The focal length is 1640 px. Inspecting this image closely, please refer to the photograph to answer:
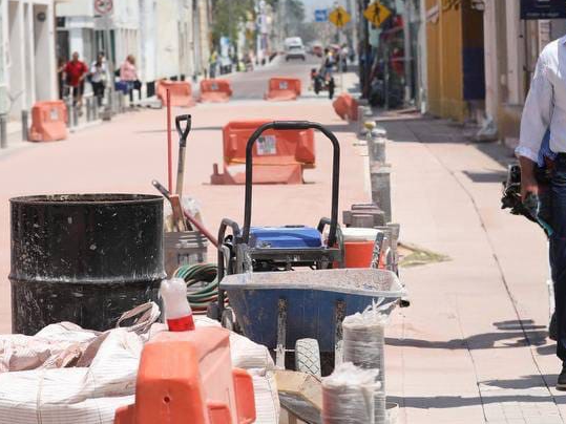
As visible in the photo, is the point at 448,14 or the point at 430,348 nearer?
the point at 430,348

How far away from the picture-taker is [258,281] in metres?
7.61

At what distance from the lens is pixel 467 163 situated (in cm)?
2476

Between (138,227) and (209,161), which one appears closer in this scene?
(138,227)

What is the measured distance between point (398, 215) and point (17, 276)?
30.7 ft

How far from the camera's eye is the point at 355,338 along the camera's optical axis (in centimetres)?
583

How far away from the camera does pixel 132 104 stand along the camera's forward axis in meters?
51.4

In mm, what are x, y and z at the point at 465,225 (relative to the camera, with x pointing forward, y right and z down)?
(16213, 1802, 129)

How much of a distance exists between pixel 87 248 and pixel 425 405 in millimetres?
1804

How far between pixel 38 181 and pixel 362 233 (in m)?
13.3

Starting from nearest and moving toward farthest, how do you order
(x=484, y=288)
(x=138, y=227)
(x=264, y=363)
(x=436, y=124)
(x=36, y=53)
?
(x=264, y=363)
(x=138, y=227)
(x=484, y=288)
(x=436, y=124)
(x=36, y=53)

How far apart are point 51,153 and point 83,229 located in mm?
21315

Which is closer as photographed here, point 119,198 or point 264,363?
point 264,363

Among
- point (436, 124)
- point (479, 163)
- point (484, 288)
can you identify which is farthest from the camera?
point (436, 124)

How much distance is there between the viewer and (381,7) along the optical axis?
49156 millimetres

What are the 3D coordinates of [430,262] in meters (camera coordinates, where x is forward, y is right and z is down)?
(13.39, 1.20, 0.41)

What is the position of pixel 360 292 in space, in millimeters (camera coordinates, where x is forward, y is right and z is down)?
(7294, 344, 355)

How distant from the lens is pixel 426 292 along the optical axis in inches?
464

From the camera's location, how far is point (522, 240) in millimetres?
14774

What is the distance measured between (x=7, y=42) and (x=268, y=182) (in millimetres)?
24970

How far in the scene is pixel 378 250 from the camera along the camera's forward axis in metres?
9.60

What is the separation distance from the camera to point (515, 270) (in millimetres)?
12826

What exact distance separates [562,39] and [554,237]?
3.21 feet
